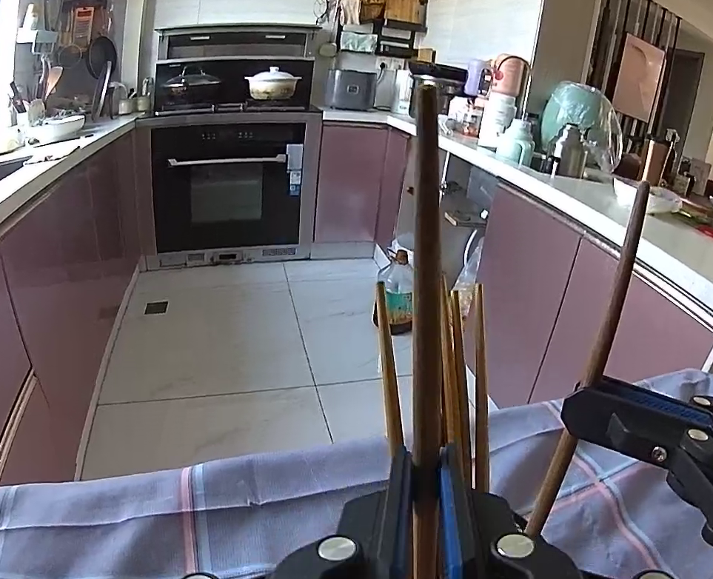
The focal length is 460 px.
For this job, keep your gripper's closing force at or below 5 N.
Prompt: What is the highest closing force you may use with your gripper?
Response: The highest closing force allowed is 5 N.

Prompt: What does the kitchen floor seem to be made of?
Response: Pale, glossy tiles

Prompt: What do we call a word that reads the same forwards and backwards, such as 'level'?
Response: A word that reads the same in both directions is called a palindrome.

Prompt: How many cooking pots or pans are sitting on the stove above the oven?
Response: Two

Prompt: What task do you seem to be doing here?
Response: You seem to be handling chopsticks, gripping one near a group standing upright.

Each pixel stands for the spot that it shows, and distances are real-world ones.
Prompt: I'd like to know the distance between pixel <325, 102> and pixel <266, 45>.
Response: About 1.8 feet, straight-line.

